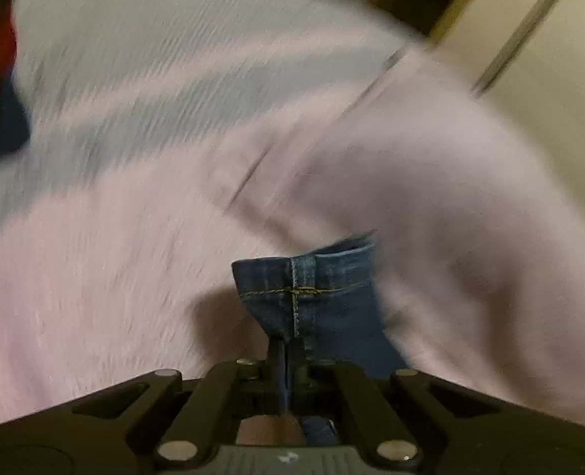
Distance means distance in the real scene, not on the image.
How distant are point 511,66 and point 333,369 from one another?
1370mm

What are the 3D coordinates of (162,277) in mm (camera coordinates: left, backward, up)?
(69, -191, -21)

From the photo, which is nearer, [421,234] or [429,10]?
[421,234]

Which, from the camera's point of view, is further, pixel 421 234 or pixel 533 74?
pixel 533 74

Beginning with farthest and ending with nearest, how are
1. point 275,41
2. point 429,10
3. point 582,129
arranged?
1. point 429,10
2. point 582,129
3. point 275,41

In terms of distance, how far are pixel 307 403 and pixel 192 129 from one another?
21.3 centimetres

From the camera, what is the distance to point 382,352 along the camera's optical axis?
18.2 centimetres

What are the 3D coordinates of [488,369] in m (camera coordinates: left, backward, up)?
(-0.157, -0.255, -0.103)

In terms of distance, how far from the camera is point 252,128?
10.75 inches

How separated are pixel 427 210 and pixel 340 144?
75 millimetres

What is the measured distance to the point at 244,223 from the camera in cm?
23.4

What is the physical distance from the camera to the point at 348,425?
7.6cm

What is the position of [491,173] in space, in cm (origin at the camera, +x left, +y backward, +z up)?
(-15.1, -25.3, 5.0)

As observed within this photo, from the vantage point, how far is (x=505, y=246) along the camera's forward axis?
0.25m

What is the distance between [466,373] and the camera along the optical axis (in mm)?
248

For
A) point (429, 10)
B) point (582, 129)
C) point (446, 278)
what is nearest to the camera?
point (446, 278)

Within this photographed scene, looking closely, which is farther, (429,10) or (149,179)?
(429,10)

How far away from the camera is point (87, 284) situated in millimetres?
168

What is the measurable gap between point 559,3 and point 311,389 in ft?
4.71

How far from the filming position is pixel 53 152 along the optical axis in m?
0.20

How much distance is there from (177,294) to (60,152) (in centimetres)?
12.0

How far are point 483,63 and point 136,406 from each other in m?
1.39

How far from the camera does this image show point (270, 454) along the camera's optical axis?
0.06 metres
